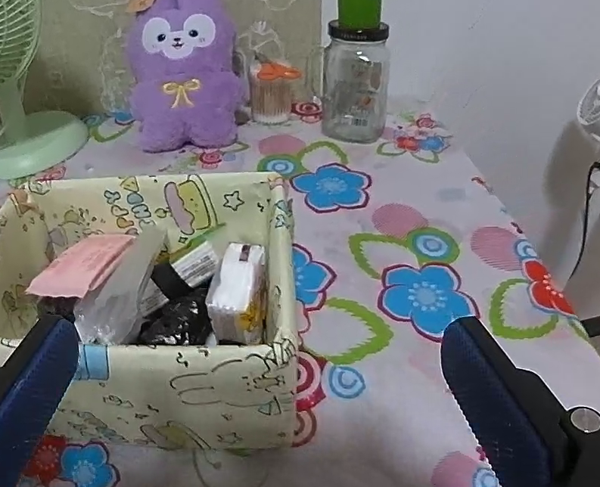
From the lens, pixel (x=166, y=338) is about 25.9 centimeters away.
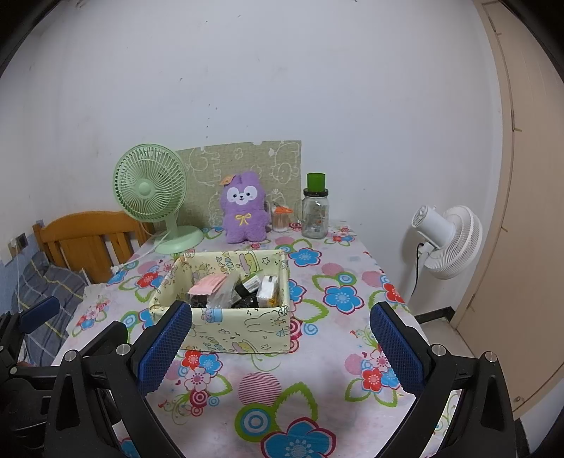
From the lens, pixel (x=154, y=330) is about 7.8 centimeters away.
